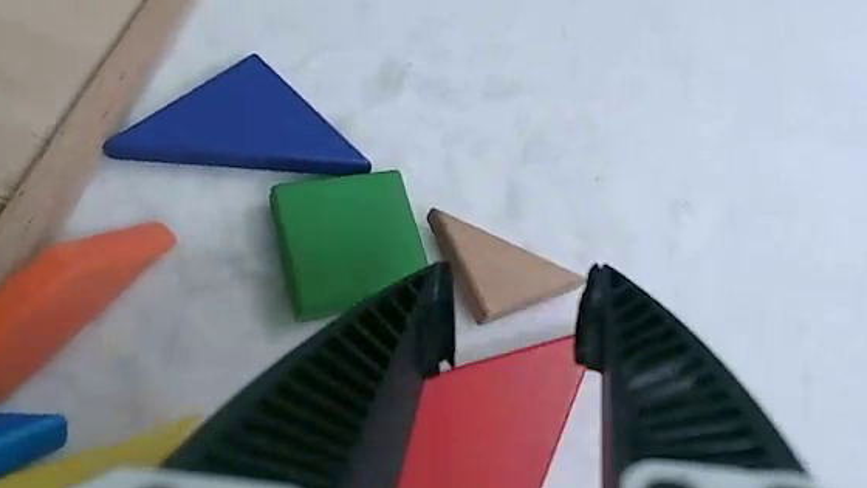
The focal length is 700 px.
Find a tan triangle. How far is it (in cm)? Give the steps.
Location: (500, 264)
Endpoints: (474, 316), (508, 241)
Apparent span = √((508 - 474)² + (316 - 241)²) = 82 px
Real span ≈ 2.2 cm
Depth = focal length · real span / apparent span = 700 · 2.2 / 82 = 18.8 cm
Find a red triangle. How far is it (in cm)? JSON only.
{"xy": [485, 429], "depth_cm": 16.9}
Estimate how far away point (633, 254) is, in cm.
20.1
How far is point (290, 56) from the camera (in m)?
0.198
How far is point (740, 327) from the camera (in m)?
0.202
